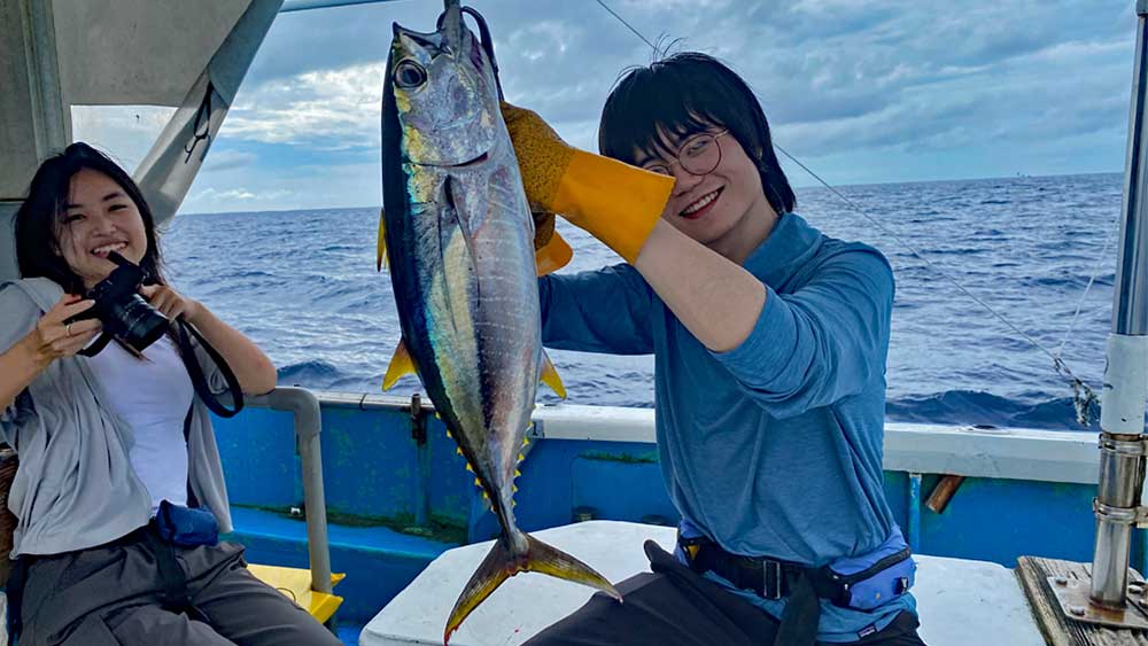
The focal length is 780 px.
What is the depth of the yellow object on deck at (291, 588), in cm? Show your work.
Edge pixels: (247, 565), (342, 579)
Actual size ≈ 33.4 cm
Size in the image = sqrt((342 - 247)^2 + (579 - 565)^2) = 96 px
Distance from the camera = focal length * actual size / size in the image = 780 * 33.4 / 96 = 271.4 cm
